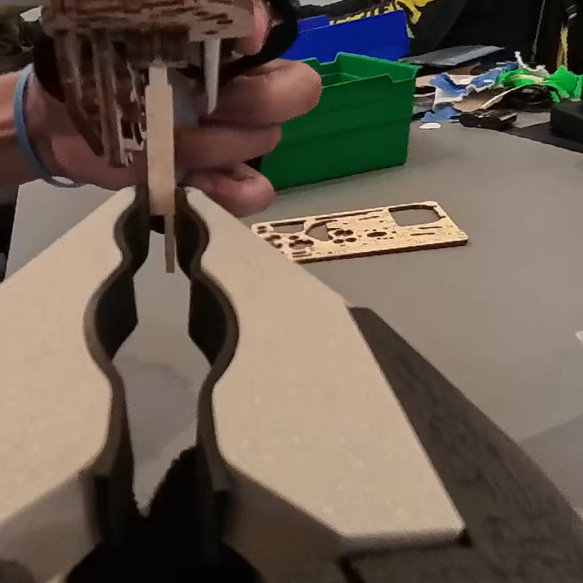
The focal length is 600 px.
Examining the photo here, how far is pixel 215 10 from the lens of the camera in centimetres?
12.3

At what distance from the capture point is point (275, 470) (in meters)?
0.07

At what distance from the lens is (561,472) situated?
0.972 feet

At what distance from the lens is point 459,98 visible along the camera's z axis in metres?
0.85

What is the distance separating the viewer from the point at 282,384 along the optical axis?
8.4 cm

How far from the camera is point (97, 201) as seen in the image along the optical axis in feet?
2.27

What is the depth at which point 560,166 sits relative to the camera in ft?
2.10
